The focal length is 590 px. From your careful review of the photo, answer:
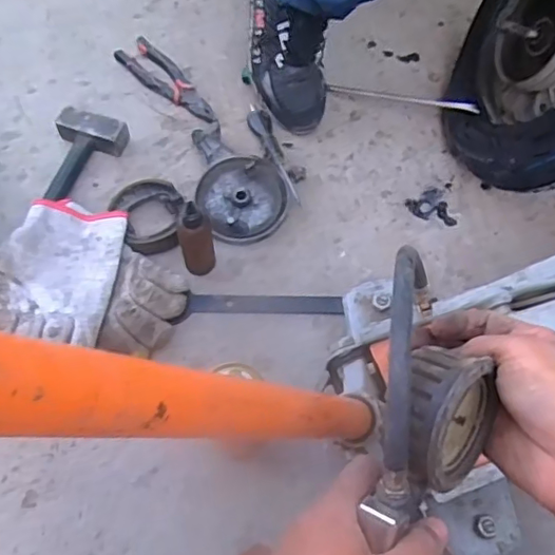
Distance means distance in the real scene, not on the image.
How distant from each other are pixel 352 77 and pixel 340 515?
0.73 m

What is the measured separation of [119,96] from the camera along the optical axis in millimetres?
848

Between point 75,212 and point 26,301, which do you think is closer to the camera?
point 26,301

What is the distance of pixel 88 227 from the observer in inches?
29.02

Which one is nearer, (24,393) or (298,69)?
(24,393)

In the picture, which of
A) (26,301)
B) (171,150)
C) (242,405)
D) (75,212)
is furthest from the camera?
(171,150)

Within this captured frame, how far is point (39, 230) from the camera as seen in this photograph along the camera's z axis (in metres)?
0.71

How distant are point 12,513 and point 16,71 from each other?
1.978ft

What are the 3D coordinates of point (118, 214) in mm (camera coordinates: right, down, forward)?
(-200, -79, 745)

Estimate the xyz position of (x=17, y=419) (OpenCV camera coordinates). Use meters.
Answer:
(-0.077, 0.042, 0.176)

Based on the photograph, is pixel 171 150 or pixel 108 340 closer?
pixel 108 340

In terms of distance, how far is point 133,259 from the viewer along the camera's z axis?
0.73 metres

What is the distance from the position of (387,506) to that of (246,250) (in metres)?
0.50

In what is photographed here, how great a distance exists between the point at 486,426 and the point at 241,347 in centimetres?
41.8

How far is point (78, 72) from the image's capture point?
2.816 feet

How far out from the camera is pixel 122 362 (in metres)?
0.22

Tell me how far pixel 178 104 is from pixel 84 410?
708mm

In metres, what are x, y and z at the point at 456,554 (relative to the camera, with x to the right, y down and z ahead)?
(0.167, 0.259, 0.554)

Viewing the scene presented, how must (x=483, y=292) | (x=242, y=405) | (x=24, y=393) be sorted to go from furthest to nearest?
1. (x=483, y=292)
2. (x=242, y=405)
3. (x=24, y=393)

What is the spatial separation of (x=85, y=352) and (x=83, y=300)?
0.50 meters

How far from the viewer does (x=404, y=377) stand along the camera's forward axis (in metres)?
0.30

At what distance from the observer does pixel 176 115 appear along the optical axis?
845 mm

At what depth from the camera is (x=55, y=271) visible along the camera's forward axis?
0.69 meters
